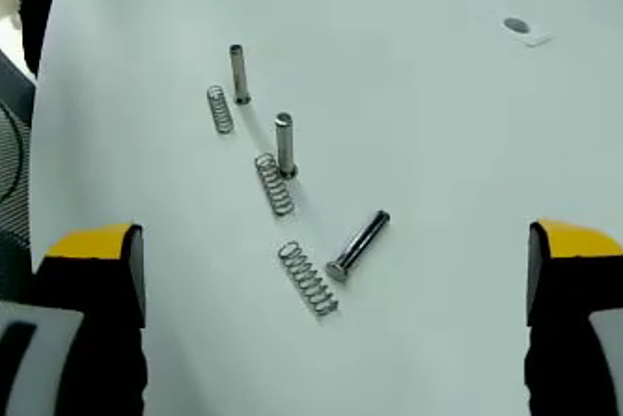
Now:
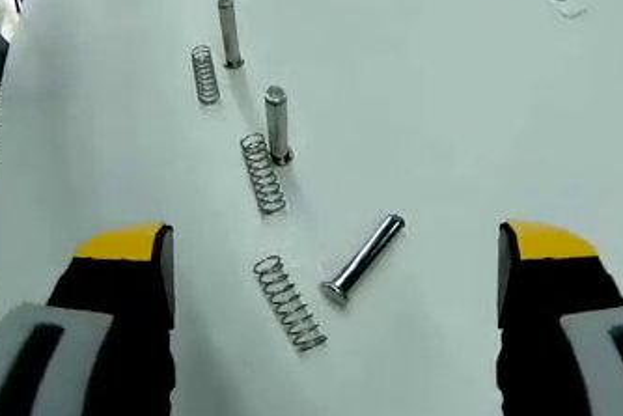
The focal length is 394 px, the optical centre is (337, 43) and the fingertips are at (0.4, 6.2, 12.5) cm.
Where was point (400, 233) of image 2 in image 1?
[386, 226]
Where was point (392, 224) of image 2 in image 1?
[380, 219]
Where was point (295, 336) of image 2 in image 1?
[314, 305]
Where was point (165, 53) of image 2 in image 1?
[177, 92]
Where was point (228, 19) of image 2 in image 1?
[238, 63]
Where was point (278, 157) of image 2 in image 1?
[286, 172]
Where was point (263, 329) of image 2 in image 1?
[283, 302]
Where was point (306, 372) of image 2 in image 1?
[324, 332]
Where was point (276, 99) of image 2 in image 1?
[284, 123]
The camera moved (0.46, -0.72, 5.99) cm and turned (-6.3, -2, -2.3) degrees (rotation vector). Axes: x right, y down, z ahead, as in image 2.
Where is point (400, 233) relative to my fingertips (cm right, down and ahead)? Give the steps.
Same point in image 1: (386, 226)
Lens distortion: noticeable, but triangulation still works here
With the camera's turn undone = (386, 226) rotated by (6.3, 2, 2.3) degrees = (391, 178)
Shift in y = 178 - 233 = -55 px
Pixels from centre = 178 - 43 = 135 px
Depth = (focal length * move down - pixels from centre * move ahead) / shift = (394 * (-0.72) - 135 * 5.99) / (-55) = (-283.68 - 808.65) / (-55) = -1092.33 / (-55) = 19.9 cm
Right of the camera: about 3.5 cm
Down from the camera: about 10.7 cm
From the fingertips = (right, down, depth) - fingertips = (3.5, 10.7, 19.9) - (0.4, 6.2, 12.5) = (3.1, 4.5, 7.4) cm
Between the fingers? no
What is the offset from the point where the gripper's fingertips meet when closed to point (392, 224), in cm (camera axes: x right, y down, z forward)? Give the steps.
Same point in image 1: (380, 219)
Lens distortion: noticeable, but triangulation still works here
With the camera's turn undone = (380, 219) rotated by (6.3, 2, 2.3) degrees = (386, 172)
Shift in y = 172 - 224 = -52 px
Pixels from centre = 172 - 43 = 129 px
Depth = (focal length * move down - pixels from centre * move ahead) / shift = (394 * (-0.72) - 129 * 5.99) / (-52) = (-283.68 - 772.71) / (-52) = -1056.39 / (-52) = 20.3 cm
Right of the camera: about 3.1 cm
Down from the camera: about 10.2 cm
From the fingertips = (right, down, depth) - fingertips = (3.1, 10.2, 20.3) - (0.4, 6.2, 12.5) = (2.7, 4.0, 7.8) cm
Between the fingers? no
